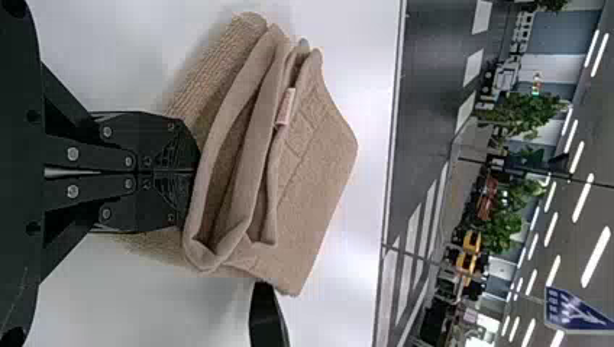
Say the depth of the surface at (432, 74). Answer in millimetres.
The depth is 3906 millimetres.
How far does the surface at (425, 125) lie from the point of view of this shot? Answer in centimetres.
Around 412.8 centimetres.
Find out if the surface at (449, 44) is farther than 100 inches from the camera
Yep.
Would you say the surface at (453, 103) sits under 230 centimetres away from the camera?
Nope.
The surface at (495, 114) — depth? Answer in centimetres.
Its depth is about 773.5 centimetres.
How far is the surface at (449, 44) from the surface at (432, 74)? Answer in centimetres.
Somewhere around 79.5 centimetres.
